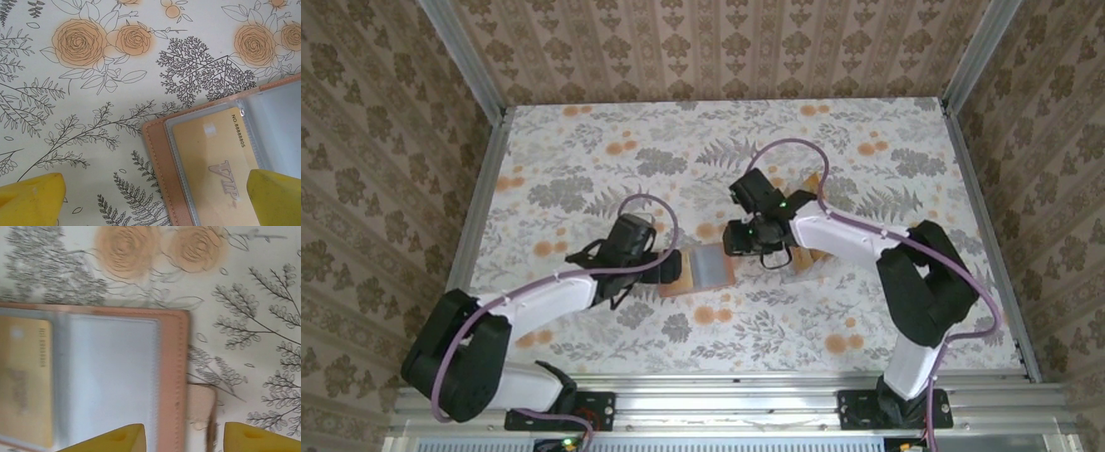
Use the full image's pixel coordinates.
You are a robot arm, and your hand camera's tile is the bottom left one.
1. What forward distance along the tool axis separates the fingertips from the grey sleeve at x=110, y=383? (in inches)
2.6 in
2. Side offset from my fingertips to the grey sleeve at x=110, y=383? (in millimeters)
45 mm left
